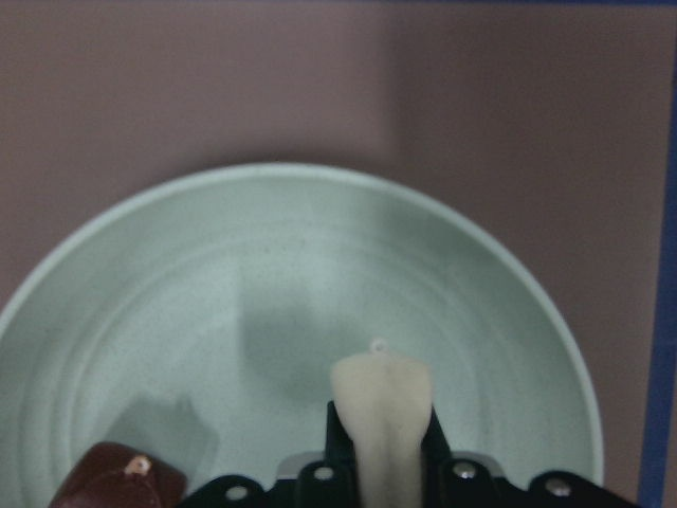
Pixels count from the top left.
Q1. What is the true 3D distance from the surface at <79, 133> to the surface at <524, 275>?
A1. 14.8 cm

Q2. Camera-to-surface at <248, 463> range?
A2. 17.4 cm

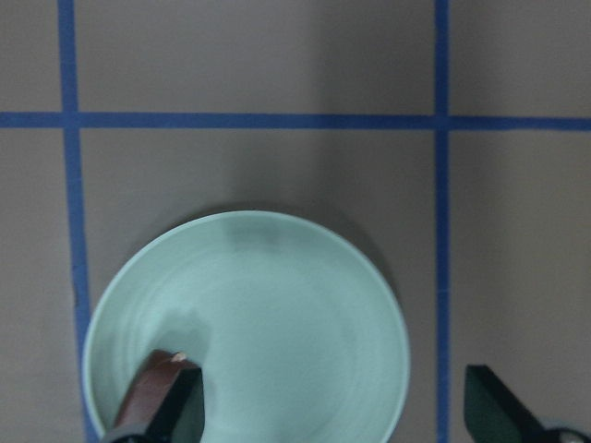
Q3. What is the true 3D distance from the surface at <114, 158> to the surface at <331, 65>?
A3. 15.2 cm

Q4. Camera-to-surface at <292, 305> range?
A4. 28.7 cm

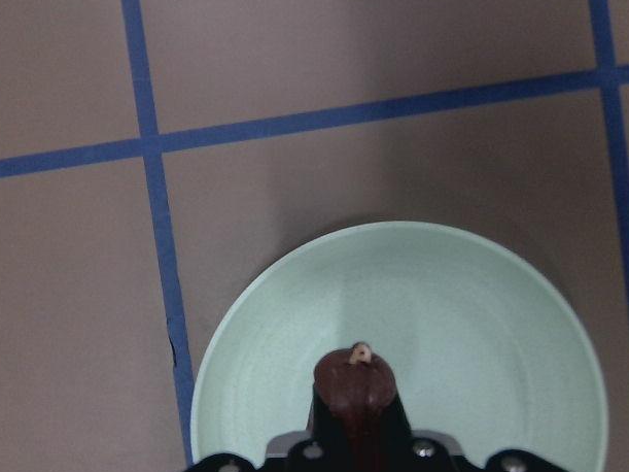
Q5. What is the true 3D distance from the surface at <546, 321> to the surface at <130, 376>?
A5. 21.7 cm

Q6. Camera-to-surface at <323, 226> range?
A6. 25.1 cm

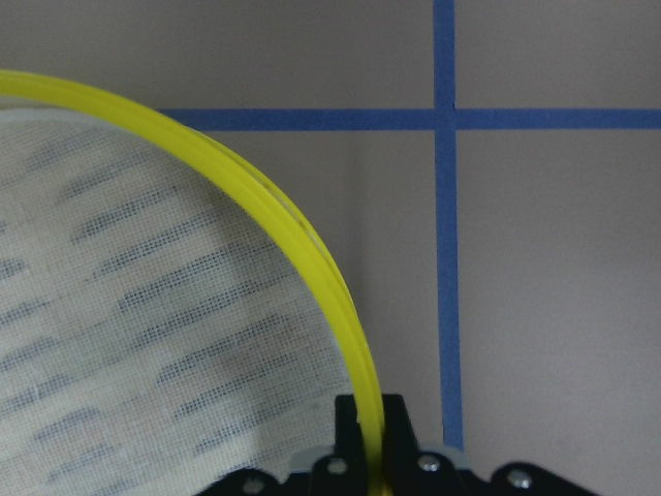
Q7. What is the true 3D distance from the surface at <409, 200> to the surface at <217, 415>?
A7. 12.4 cm

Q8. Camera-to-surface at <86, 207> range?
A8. 18.2 cm

